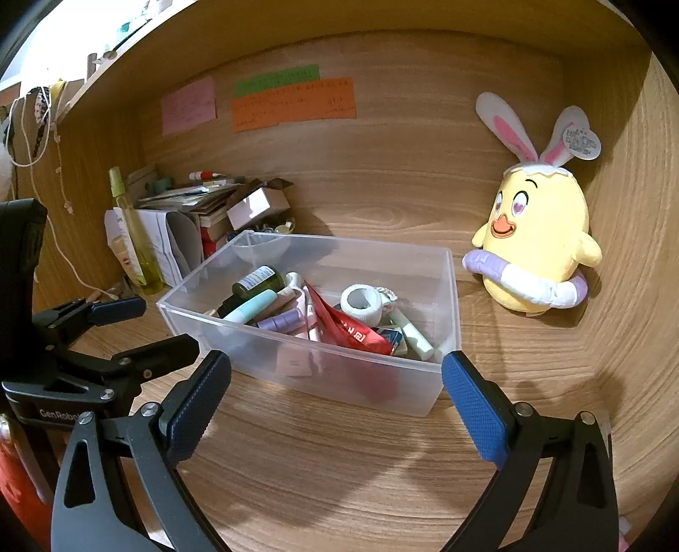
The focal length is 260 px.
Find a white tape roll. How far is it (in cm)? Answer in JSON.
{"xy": [359, 301], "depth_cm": 24.9}
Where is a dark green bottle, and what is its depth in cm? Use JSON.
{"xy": [262, 278], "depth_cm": 29.7}
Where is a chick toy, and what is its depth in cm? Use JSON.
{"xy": [534, 240], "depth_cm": 20.5}
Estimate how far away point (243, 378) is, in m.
0.233
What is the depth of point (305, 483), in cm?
14.8
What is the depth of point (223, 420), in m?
0.193
